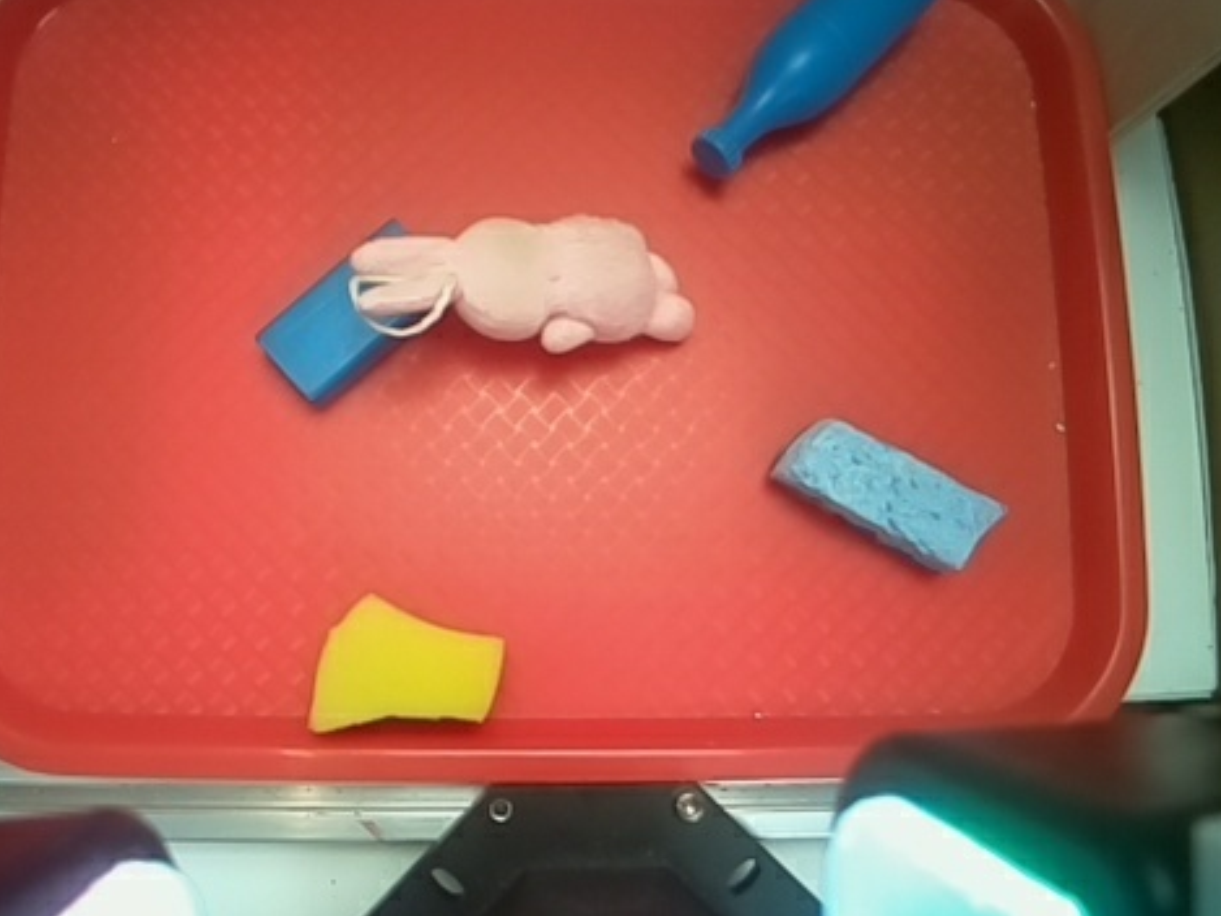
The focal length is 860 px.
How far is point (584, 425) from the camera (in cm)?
29.2
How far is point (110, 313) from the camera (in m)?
0.291
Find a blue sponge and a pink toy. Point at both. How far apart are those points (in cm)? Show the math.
Blue sponge: pixel (886, 493), depth: about 27.2 cm
Pink toy: pixel (555, 282), depth: about 25.7 cm
Offset across the image: about 12.3 cm
Depth offset = 27.2 - 25.7 = 1.5 cm
Distance = sqrt(offset across the image^2 + depth offset^2) = sqrt(12.3^2 + 1.5^2) = 12.4 cm
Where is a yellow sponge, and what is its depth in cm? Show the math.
Pixel: (404, 667)
Opposite edges: (317, 659), (497, 689)
Apparent size = sqrt((497 - 317)^2 + (689 - 659)^2) = 182 px
Actual size: about 5.5 cm
Distance from the camera = focal length * actual size / apparent size = 860 * 5.5 / 182 = 26.0 cm
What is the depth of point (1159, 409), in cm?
30.0
